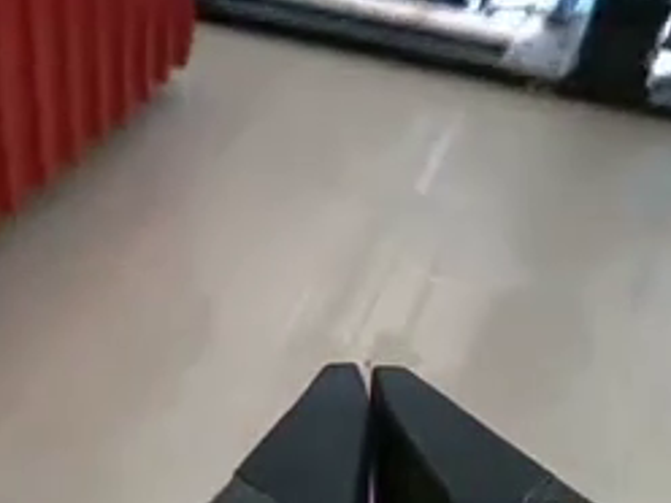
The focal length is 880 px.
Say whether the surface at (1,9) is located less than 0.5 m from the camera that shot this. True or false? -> True.
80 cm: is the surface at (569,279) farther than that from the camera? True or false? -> False.
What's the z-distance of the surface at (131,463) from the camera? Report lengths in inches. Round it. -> Maybe 12 in.
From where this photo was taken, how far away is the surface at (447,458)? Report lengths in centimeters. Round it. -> Maybe 8 cm.
